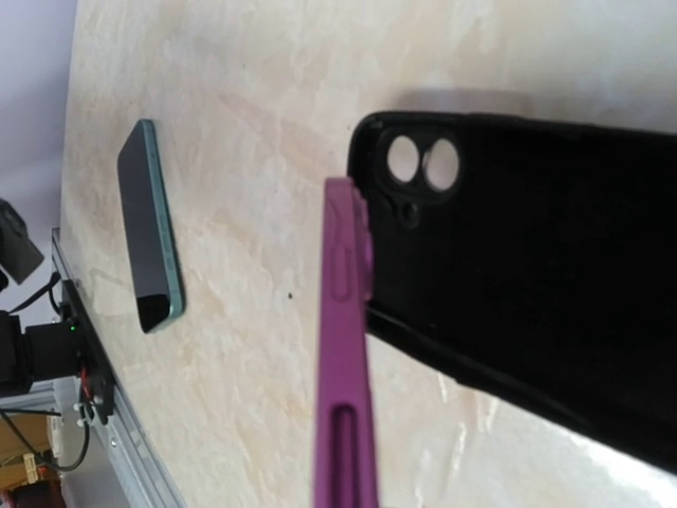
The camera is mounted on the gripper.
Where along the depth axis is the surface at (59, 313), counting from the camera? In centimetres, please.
Somewhere near 62.1 centimetres.

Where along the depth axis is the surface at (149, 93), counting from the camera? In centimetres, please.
Somewhere near 37.0 centimetres.

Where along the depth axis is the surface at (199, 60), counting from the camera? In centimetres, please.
Somewhere near 30.4 centimetres.

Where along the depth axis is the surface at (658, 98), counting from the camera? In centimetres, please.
Somewhere near 11.5 centimetres.

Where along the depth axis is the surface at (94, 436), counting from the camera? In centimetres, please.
Somewhere near 59.1 centimetres.

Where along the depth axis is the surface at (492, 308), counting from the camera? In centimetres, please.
Somewhere near 15.4 centimetres.

